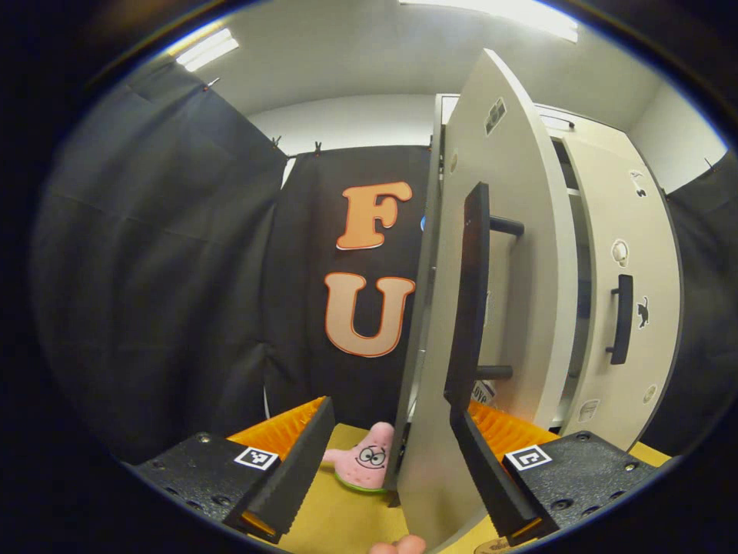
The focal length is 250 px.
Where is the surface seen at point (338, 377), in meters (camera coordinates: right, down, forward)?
(-0.107, 0.375, 0.749)

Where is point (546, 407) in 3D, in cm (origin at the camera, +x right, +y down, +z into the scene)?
(9.0, 7.8, 8.5)

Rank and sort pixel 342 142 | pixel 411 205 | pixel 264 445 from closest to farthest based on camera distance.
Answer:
pixel 264 445 < pixel 411 205 < pixel 342 142

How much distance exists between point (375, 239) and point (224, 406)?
2.606 feet

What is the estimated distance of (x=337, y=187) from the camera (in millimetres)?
908

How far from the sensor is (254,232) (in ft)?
2.618

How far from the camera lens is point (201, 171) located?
54.1 centimetres

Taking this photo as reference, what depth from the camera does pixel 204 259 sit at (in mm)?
594

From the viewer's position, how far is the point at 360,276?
77.4 centimetres

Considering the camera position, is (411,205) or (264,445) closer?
(264,445)

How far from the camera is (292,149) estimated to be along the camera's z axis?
1115mm

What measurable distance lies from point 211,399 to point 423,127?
1565mm

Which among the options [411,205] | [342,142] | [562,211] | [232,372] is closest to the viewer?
[562,211]

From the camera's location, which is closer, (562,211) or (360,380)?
(562,211)

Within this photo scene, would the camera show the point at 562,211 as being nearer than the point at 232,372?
Yes

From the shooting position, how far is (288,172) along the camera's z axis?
990mm

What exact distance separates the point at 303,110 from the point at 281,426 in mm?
1877

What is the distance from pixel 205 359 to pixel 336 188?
2.698ft

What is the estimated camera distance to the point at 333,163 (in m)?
0.964

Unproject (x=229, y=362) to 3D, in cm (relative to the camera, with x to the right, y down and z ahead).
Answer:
(-44.2, 29.6, 63.5)

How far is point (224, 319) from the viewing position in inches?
25.72

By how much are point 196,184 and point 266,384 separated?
2.490 feet

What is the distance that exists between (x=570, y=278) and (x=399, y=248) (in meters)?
0.680
